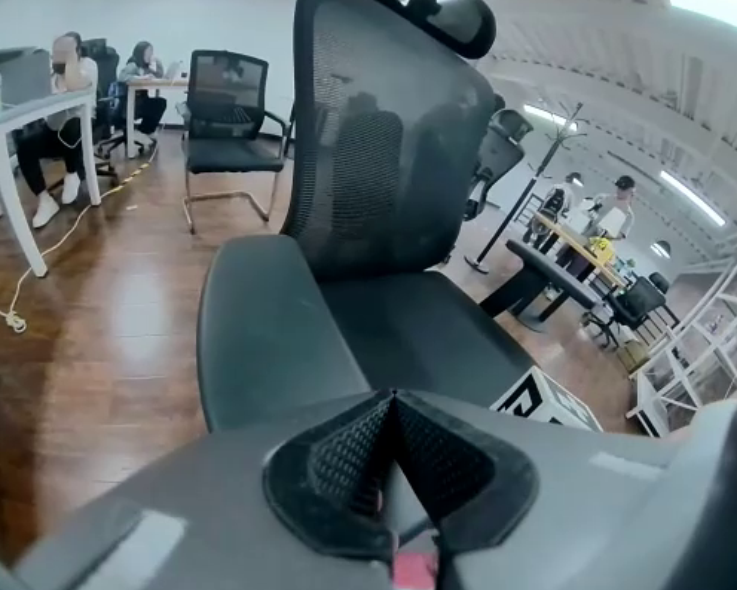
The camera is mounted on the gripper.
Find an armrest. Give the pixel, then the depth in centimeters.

260,342, 11.2 centimeters

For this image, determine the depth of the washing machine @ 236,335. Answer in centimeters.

no washing machine visible

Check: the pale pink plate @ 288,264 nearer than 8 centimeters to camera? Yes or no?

pale pink plate not visible

